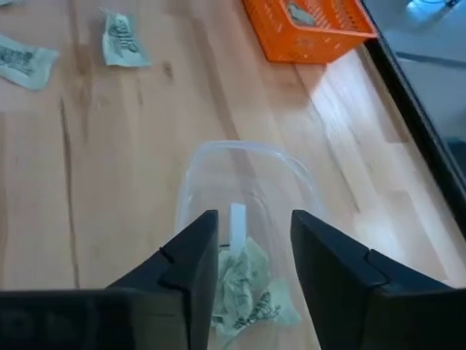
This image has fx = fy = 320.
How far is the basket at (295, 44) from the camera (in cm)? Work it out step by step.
Actual size ≈ 12.2 cm
Edges: (255, 31), (376, 31)
Apparent size = 376 − 255 = 121 px
Depth = focal length × actual size / apparent size = 320 × 12.2 / 121 = 32.3 cm
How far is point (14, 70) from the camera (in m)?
0.215
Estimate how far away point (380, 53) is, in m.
0.396
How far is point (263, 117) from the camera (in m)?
0.290
